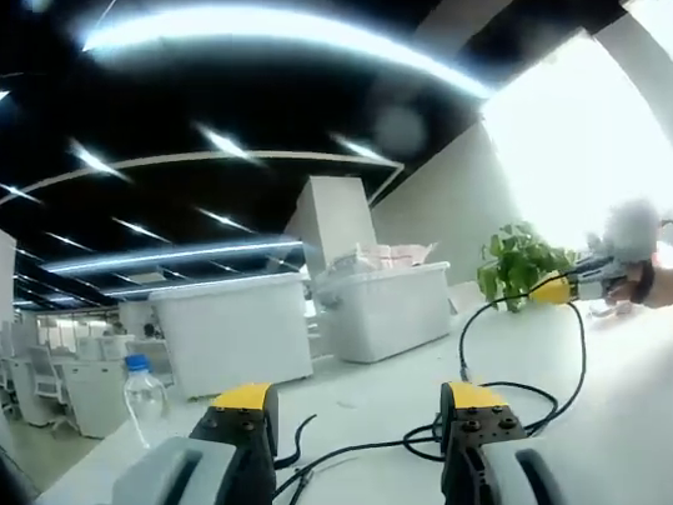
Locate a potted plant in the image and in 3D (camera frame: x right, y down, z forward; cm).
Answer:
[520, 266], at (63.1, 4.8, 75.0)

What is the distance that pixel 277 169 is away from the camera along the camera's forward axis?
10.498ft

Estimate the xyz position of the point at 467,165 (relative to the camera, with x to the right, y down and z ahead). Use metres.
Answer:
(1.500, -1.023, 2.671)

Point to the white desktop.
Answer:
(652,426)

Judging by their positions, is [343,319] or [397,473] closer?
[397,473]

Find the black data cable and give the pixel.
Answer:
[461,339]

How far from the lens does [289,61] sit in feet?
5.950

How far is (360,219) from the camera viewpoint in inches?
126.47

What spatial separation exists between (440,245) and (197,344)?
3.109 metres

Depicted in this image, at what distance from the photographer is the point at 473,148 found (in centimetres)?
254.6

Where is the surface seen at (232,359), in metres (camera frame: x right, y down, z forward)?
(-0.255, 0.253, 0.564)

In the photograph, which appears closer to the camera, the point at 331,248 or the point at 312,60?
the point at 312,60

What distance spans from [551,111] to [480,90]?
75.2 centimetres

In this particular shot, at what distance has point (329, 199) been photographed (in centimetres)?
314.5

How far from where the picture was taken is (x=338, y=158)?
9.996 feet

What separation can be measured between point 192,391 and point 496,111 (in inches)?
128.29

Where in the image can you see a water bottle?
(141, 396)

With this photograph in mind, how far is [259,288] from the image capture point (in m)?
0.616

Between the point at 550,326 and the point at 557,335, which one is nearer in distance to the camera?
the point at 557,335

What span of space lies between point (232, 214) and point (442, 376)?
404.6cm

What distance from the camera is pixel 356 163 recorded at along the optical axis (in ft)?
10.897
